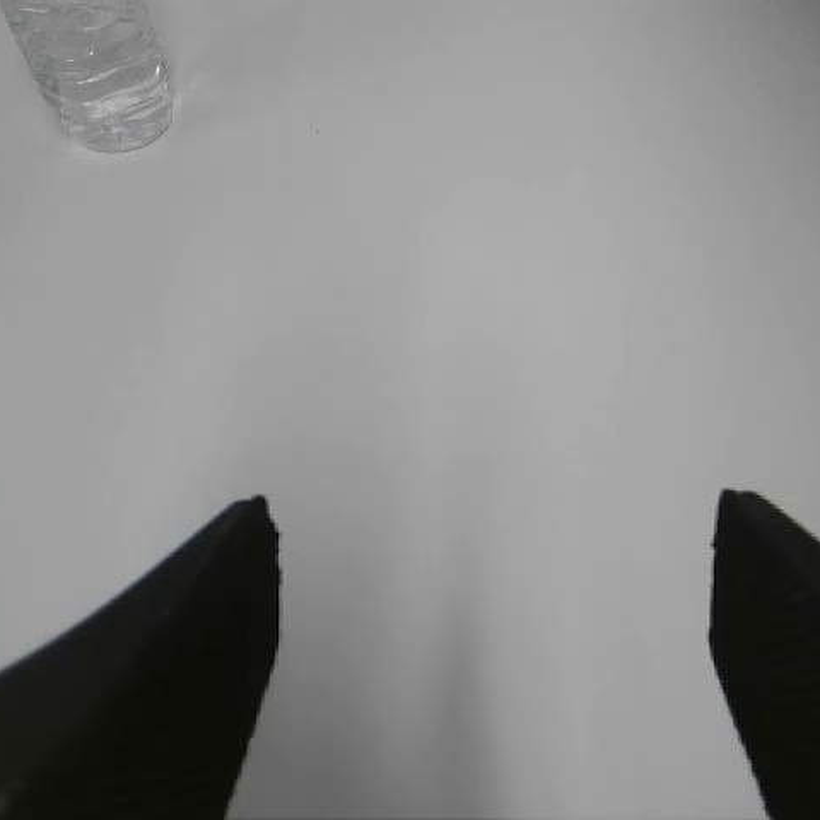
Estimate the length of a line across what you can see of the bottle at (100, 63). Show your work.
Actual size: about 7.1 cm
Opposite edges: (37, 86), (159, 42)
Size in pixels = sqrt((159 - 37)^2 + (86 - 42)^2) = 130 px
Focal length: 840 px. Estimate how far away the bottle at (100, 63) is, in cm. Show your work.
Distance from the camera = focal length * actual size / size in pixels = 840 * 7.1 / 130 = 45.9 cm
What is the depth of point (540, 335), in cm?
44.6
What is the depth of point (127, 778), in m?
0.076
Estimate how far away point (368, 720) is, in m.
0.333
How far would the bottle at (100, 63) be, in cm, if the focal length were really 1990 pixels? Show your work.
Distance from the camera = focal length * actual size / size in pixels = 1990 * 7.1 / 130 = 108.7 cm
